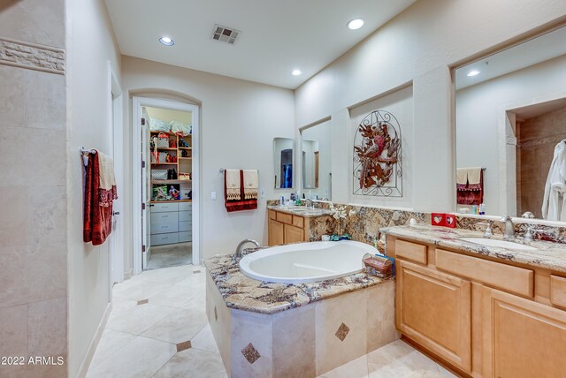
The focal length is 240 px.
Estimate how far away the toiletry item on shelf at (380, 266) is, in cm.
189.6
